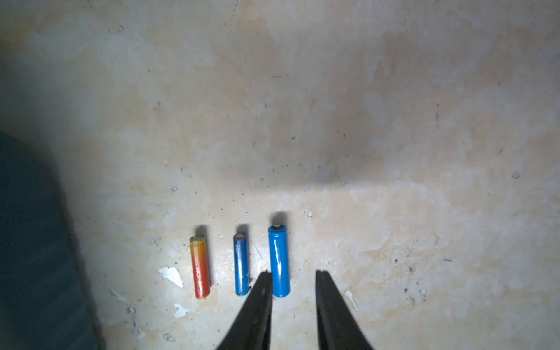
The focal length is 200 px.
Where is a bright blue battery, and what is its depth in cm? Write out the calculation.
Location: (277, 230)
Opposite edges: (277, 225), (281, 297)
Apparent size = sqrt((281 - 277)**2 + (297 - 225)**2) = 72 px
Physical size ~ 5.0 cm
Depth = focal length * physical size / apparent size = 200 * 5.0 / 72 = 13.9 cm
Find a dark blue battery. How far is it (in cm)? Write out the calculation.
Location: (240, 238)
Opposite edges: (239, 233), (242, 295)
Apparent size = sqrt((242 - 239)**2 + (295 - 233)**2) = 62 px
Physical size ~ 4.3 cm
Depth = focal length * physical size / apparent size = 200 * 4.3 / 62 = 13.9 cm
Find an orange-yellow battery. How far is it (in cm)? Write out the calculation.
Location: (199, 255)
Opposite edges: (197, 234), (203, 298)
Apparent size = sqrt((203 - 197)**2 + (298 - 234)**2) = 64 px
Physical size ~ 4.4 cm
Depth = focal length * physical size / apparent size = 200 * 4.4 / 64 = 13.8 cm
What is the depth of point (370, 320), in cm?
16.9
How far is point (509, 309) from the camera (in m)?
0.18
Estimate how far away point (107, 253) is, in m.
0.14
